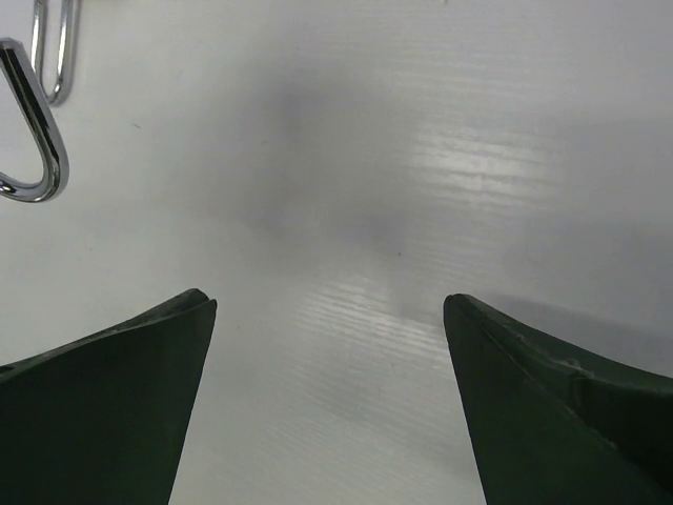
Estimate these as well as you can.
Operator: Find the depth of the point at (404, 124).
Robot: Around 7.9 inches.
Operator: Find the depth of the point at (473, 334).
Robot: Around 4.7 inches.
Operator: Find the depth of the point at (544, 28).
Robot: Around 6.8 inches.
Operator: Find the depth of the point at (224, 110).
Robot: Around 9.7 inches.
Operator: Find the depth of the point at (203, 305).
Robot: Around 5.5 inches.
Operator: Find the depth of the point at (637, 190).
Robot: Around 6.4 inches.
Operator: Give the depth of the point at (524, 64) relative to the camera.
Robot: About 7.0 inches.
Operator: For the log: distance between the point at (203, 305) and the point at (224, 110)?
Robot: Straight line: 5.9 inches.
